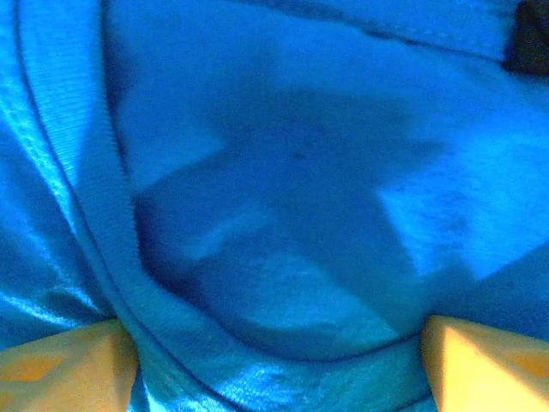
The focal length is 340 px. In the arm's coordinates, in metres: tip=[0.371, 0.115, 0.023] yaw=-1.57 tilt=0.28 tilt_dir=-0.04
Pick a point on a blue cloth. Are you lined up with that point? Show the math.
Blue cloth: at (269, 184)
Spot straight below the gripper: (280, 334)
Error right in the picture ≈ -0.003 m
Error up in the picture ≈ 0.042 m
Picture right, in the arm's axes = (cos(yaw), sin(yaw)) = (cos(-1.57), sin(-1.57)) = (0.001, -1.000)
Picture up, in the arm's axes = (-sin(yaw), cos(yaw)) = (1.000, 0.001)
Move = error right × picture right + error up × picture up = -0.003 × (0.001, -1.000) + 0.042 × (1.000, 0.001) = (0.042, 0.003) m
Target = tip + move = (0.371, 0.115) + (0.042, 0.003) = (0.413, 0.118) m
Length of the move = √(0.042² + 0.003²) = 0.042 m
Lined up (within 0.02 m)? 0.042 ≥ 0.02, so no
